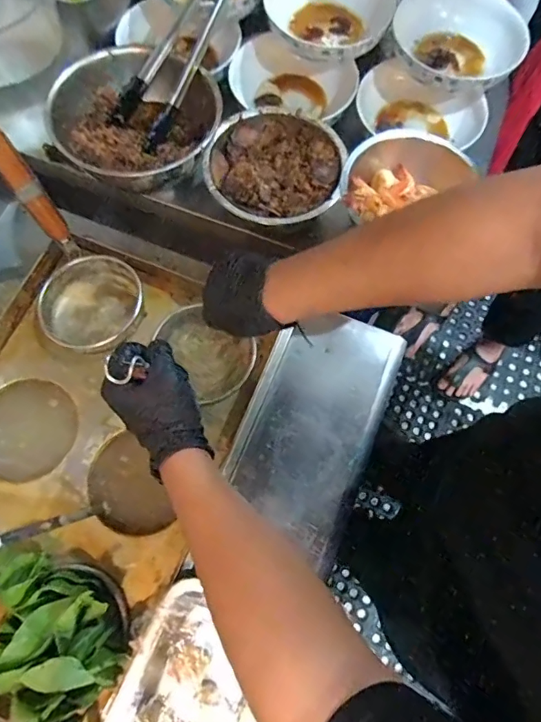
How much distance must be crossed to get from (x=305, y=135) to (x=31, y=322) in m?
0.429

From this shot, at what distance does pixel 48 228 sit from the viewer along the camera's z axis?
605 mm

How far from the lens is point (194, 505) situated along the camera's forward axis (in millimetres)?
373

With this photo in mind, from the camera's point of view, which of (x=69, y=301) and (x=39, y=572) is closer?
(x=39, y=572)

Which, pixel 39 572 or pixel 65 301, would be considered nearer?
pixel 39 572

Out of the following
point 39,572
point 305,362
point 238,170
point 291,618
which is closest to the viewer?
point 291,618

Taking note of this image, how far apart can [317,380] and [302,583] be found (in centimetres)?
31.9

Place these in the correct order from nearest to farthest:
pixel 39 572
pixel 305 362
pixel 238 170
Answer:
1. pixel 39 572
2. pixel 238 170
3. pixel 305 362

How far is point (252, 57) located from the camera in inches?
26.22

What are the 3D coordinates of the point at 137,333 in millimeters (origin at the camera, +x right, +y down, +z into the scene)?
(-175, -36, 623)

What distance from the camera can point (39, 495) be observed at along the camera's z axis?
549 mm

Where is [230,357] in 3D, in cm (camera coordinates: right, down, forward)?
(-5.5, -0.5, 65.0)

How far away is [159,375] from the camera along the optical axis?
427mm

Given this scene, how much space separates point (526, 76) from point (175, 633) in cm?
82.5

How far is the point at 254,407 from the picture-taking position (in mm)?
603

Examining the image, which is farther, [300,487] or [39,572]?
[300,487]

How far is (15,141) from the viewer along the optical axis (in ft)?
2.170

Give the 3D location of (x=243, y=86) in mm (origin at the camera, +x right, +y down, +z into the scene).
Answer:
(-39, -389, 670)

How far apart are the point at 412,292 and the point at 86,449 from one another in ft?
1.403

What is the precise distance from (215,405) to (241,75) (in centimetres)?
46.7

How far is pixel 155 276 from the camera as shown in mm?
651

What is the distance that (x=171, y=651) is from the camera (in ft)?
1.584

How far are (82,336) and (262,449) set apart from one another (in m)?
0.282
